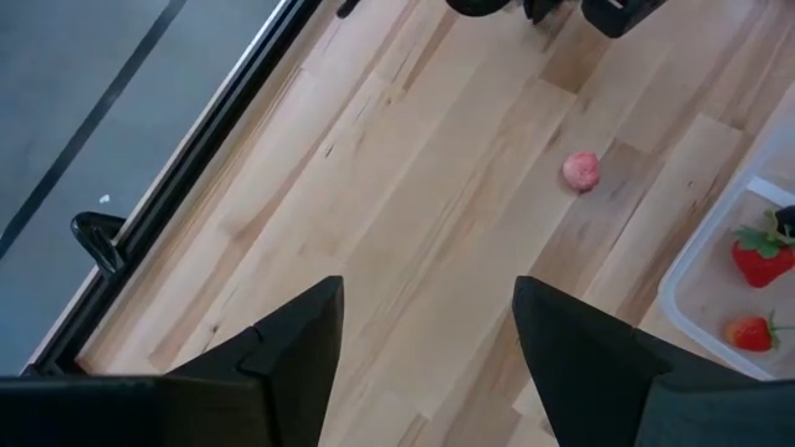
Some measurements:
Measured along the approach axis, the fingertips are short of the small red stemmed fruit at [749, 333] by 140 millimeters.
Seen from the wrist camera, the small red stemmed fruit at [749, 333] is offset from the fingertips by 233 millimeters to the right.
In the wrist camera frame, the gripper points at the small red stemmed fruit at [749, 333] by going down.
